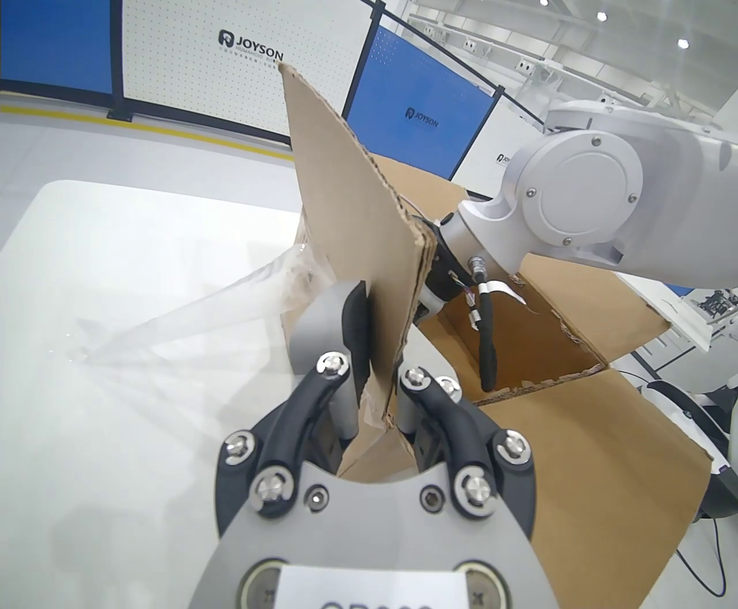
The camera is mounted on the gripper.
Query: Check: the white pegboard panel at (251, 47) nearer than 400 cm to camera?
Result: Yes.
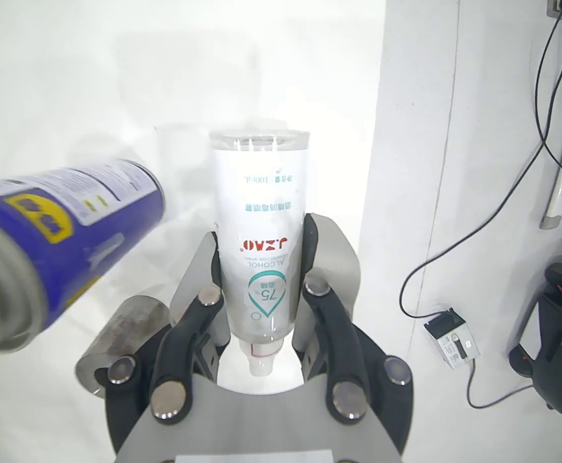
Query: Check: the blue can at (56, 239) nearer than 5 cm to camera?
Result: No.
